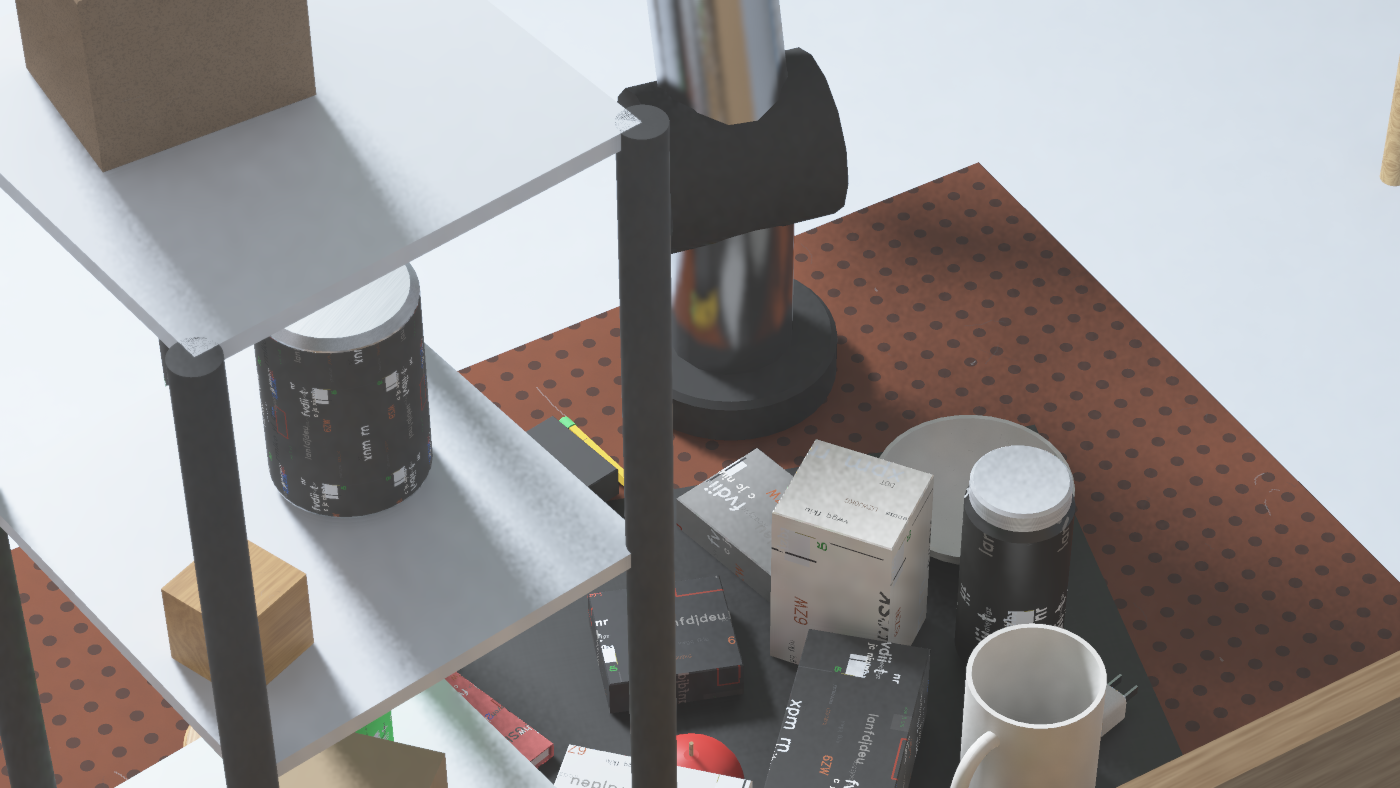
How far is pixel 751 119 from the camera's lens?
2240 mm

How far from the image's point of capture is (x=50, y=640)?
224.9 centimetres

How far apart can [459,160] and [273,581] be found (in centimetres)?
22.0

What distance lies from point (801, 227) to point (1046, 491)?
1.67m

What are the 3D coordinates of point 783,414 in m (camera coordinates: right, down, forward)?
(0.054, 0.013, 2.363)

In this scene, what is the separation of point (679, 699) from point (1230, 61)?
194.0 centimetres

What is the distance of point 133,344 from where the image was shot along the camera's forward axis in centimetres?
365.7

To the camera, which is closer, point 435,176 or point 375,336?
point 435,176

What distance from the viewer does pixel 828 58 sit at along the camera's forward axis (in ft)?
13.06

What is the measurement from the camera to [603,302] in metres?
3.70

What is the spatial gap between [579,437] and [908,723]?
0.35 meters

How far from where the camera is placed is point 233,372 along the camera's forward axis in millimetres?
1705

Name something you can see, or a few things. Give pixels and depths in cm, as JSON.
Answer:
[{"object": "box", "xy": [849, 550], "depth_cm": 214.3}, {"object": "can", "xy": [349, 401], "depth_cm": 158.2}]

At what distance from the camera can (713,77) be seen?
7.298 feet

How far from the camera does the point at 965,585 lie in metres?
2.18

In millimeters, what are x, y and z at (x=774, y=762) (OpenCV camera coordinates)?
(43, 211, 2099)

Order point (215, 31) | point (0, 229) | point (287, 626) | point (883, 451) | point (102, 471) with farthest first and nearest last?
1. point (0, 229)
2. point (883, 451)
3. point (102, 471)
4. point (287, 626)
5. point (215, 31)

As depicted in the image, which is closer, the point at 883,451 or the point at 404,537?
the point at 404,537
